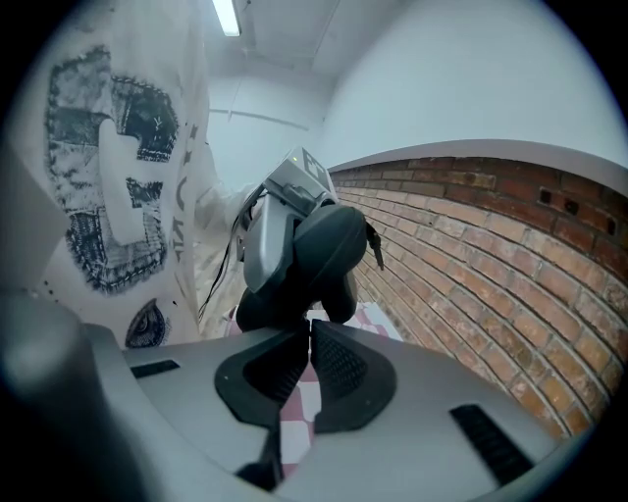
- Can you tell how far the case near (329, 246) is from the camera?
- 91 mm.
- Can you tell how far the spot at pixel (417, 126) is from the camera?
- 385 mm.
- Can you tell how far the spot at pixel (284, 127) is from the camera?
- 1955 mm.
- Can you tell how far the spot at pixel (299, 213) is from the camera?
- 155 mm.
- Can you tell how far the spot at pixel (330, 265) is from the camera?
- 90 mm.
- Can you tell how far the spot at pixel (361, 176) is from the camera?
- 1030 mm.
